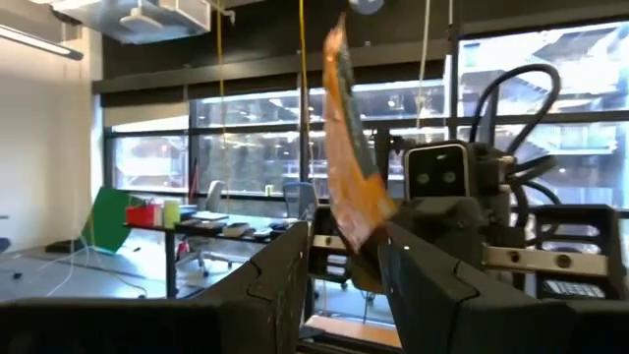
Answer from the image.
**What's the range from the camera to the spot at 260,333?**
Roughly 0.05 m from the viewpoint.

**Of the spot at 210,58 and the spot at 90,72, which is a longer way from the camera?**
The spot at 90,72, by depth.

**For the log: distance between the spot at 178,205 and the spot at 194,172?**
Best guess: 1.70 m.

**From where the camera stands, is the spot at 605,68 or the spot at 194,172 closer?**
The spot at 605,68 is closest.

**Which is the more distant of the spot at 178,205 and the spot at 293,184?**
The spot at 293,184 is more distant.

